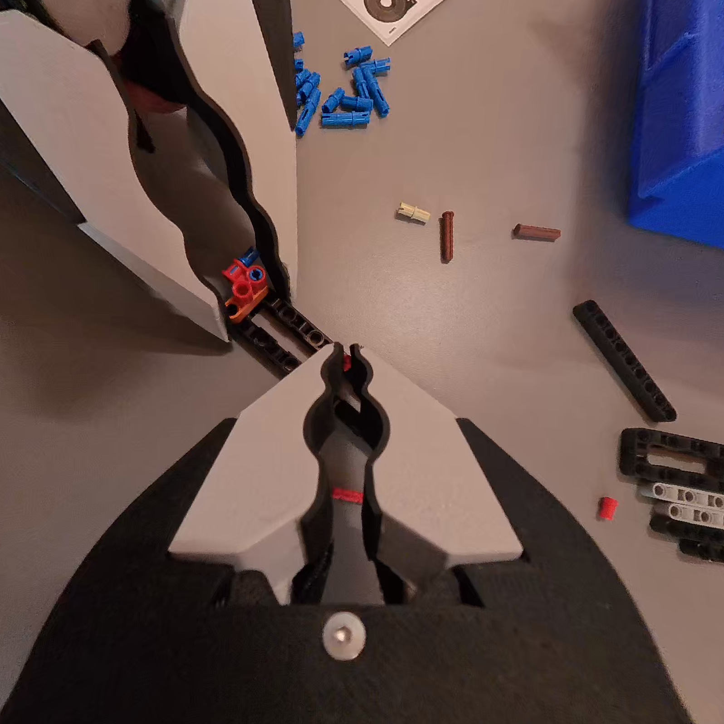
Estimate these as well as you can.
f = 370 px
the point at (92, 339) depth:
0.153 m
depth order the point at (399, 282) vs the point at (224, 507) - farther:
the point at (399, 282)
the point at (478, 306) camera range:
0.186 m
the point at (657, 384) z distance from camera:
0.194 m
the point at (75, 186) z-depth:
0.097 m
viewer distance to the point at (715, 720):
0.164 m
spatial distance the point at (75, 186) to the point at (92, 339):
0.078 m
